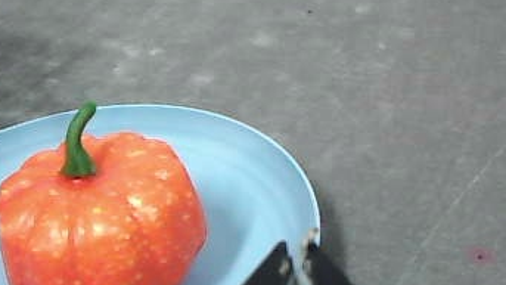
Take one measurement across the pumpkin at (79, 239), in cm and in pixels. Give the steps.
Physical span ~ 7.5 cm
Endpoints: (7, 268), (198, 194)
Span in pixels = sqrt((198 - 7)**2 + (268 - 194)**2) = 205 px
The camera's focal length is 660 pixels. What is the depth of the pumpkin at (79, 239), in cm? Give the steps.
Distance from the camera = focal length * physical span / span in pixels = 660 * 7.5 / 205 = 24.1 cm
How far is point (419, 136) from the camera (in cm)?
36.6
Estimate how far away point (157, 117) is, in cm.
35.5
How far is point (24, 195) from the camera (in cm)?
25.0
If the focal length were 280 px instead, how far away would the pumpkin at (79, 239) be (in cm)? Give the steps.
Distance from the camera = focal length * physical span / span in pixels = 280 * 7.5 / 205 = 10.2 cm
